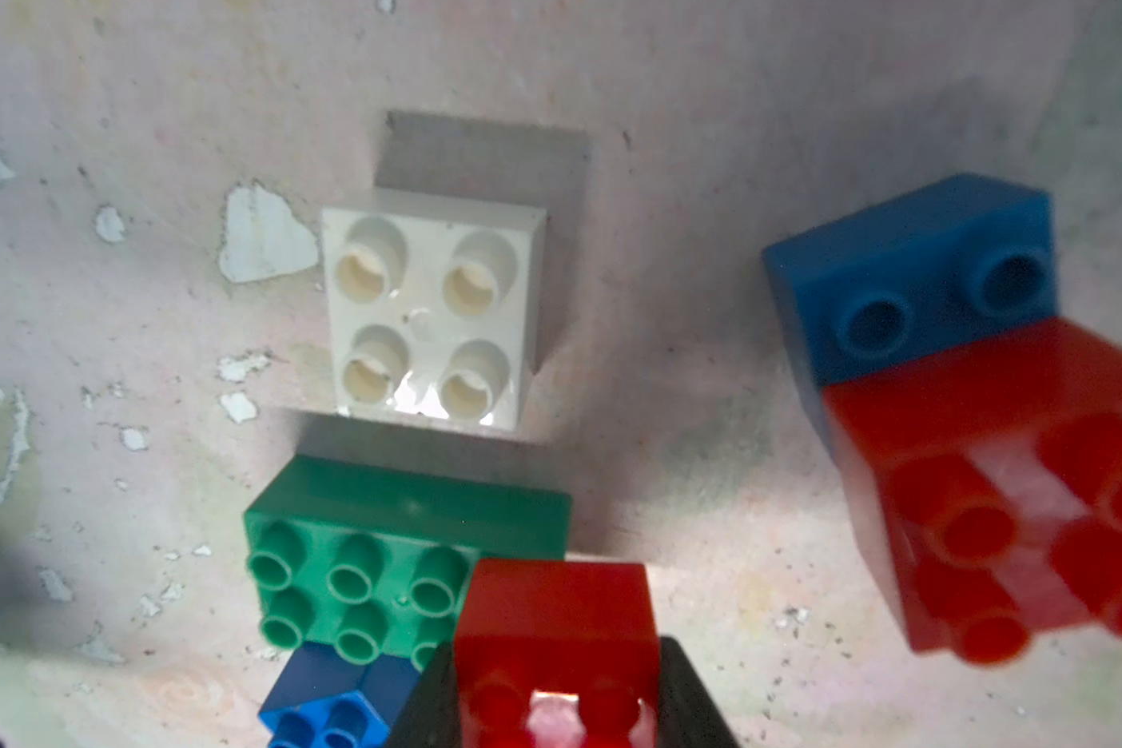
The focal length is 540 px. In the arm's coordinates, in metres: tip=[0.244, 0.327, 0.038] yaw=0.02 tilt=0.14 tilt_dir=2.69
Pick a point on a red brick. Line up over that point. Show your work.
Red brick: pixel (555, 626)
Going straight down, the gripper lands at: (543, 656)
Error right in the image ≈ 0.002 m
Error up in the image ≈ 0.012 m
Image right, in the arm's axes = (cos(yaw), sin(yaw)) = (cos(0.02), sin(0.02)) = (1.000, 0.020)
Image up, in the arm's axes = (-sin(yaw), cos(yaw)) = (-0.020, 1.000)
Move = error right × image right + error up × image up = 0.002 × (1.000, 0.020) + 0.012 × (-0.020, 1.000) = (0.002, 0.012) m
Target = tip + move = (0.244, 0.327) + (0.002, 0.012) = (0.246, 0.339) m
Length of the move = √(0.002² + 0.012²) = 0.012 m
Lined up before moving (within 0.02 m)? 0.012 < 0.02, so yes
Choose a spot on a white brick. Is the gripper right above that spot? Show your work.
White brick: pixel (433, 309)
Going straight down, the gripper lands at: (543, 656)
Error right in the image ≈ -0.019 m
Error up in the image ≈ 0.055 m
Image right, in the arm's axes = (cos(yaw), sin(yaw)) = (cos(0.02), sin(0.02)) = (1.000, 0.020)
Image up, in the arm's axes = (-sin(yaw), cos(yaw)) = (-0.020, 1.000)
Move = error right × image right + error up × image up = -0.019 × (1.000, 0.020) + 0.055 × (-0.020, 1.000) = (-0.020, 0.055) m
Target = tip + move = (0.244, 0.327) + (-0.020, 0.055) = (0.224, 0.382) m
Length of the move = √((-0.020)² + 0.055²) = 0.059 m
Lined up (within 0.02 m)? 0.059 ≥ 0.02, so no
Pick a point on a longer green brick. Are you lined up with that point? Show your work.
Longer green brick: pixel (383, 571)
Going straight down, the gripper lands at: (543, 656)
Error right in the image ≈ -0.034 m
Error up in the image ≈ 0.002 m
Image right, in the arm's axes = (cos(yaw), sin(yaw)) = (cos(0.02), sin(0.02)) = (1.000, 0.020)
Image up, in the arm's axes = (-sin(yaw), cos(yaw)) = (-0.020, 1.000)
Move = error right × image right + error up × image up = -0.034 × (1.000, 0.020) + 0.002 × (-0.020, 1.000) = (-0.034, 0.001) m
Target = tip + move = (0.244, 0.327) + (-0.034, 0.001) = (0.210, 0.328) m
Length of the move = √((-0.034)² + 0.001²) = 0.034 m
Lined up (within 0.02 m)? 0.034 ≥ 0.02, so no
